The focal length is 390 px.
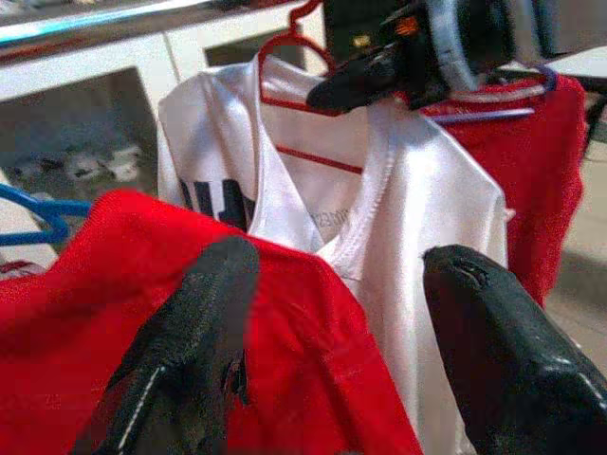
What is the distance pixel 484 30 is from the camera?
0.220 metres

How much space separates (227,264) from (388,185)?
0.781ft

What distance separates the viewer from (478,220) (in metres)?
0.302

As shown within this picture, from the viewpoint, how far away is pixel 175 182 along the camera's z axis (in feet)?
1.294

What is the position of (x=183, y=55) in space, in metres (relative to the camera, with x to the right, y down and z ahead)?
(-0.210, -0.299, 0.664)

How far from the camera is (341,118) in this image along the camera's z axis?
315mm

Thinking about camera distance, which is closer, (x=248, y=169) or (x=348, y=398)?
(x=348, y=398)

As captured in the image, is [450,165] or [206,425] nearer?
[206,425]

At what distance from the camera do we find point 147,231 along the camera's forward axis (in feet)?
0.471

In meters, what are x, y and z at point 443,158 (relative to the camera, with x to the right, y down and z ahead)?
(0.106, -0.053, 0.293)

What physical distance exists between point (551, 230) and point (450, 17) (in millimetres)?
365

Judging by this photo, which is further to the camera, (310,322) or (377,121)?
(377,121)

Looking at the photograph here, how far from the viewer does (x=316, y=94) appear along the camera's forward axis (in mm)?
278

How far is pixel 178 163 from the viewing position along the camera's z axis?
38.7cm

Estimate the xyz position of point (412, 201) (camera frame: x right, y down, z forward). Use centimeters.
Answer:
(8.2, -2.0, 29.5)

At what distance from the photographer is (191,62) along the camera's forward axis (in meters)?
0.677

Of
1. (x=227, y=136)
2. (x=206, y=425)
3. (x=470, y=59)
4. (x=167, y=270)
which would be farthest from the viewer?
(x=227, y=136)

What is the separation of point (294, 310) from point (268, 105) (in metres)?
0.216

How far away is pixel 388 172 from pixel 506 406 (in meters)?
0.249

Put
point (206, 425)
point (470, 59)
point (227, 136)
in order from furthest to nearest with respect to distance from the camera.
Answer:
point (227, 136)
point (470, 59)
point (206, 425)

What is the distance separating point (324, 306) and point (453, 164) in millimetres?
171

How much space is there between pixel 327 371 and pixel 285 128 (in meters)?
0.235

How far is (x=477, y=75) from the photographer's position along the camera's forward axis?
0.238 meters
